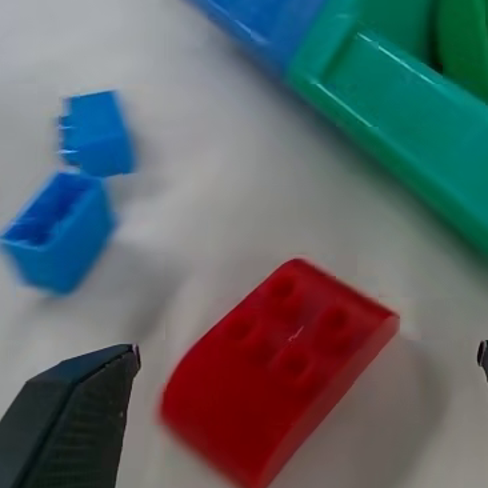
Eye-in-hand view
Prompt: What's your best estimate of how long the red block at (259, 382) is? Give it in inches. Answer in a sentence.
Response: Taking its longest dimension, the red block at (259, 382) measures about 2.2 inches.

